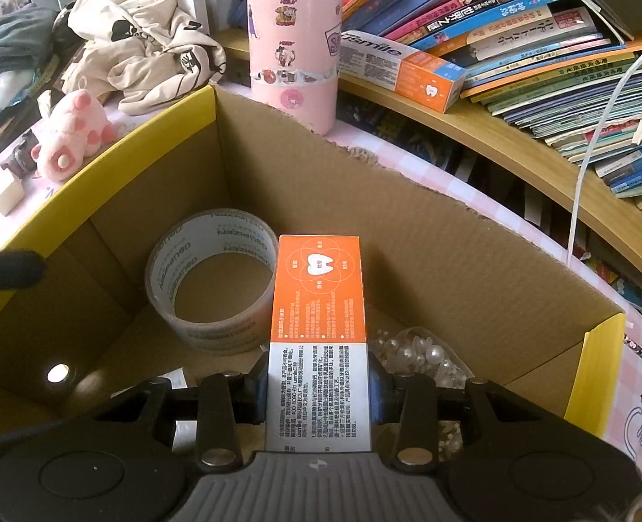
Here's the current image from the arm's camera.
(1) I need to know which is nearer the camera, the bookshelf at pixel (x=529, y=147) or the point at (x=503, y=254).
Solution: The point at (x=503, y=254).
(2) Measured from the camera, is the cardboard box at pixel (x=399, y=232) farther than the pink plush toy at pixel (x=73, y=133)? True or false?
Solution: False.
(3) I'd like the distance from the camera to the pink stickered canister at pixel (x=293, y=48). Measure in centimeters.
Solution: About 23.5 cm.
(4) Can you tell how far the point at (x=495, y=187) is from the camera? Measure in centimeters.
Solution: About 40.9 cm.
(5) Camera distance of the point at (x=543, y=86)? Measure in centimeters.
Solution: About 25.0 cm.
